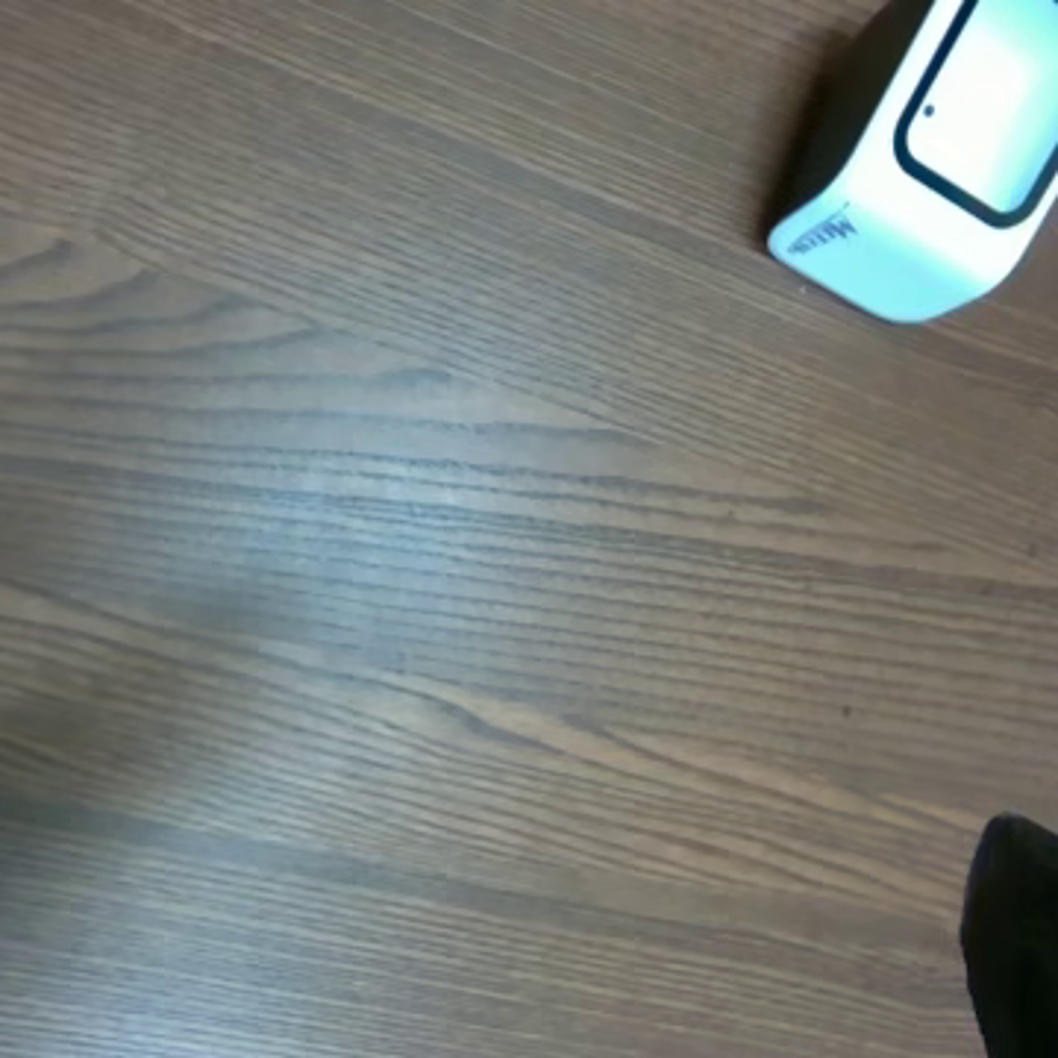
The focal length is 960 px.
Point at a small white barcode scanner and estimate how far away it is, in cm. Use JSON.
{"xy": [971, 86], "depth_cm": 36.3}
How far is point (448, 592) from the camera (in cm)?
37.9
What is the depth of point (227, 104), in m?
0.357
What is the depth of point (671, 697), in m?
0.407
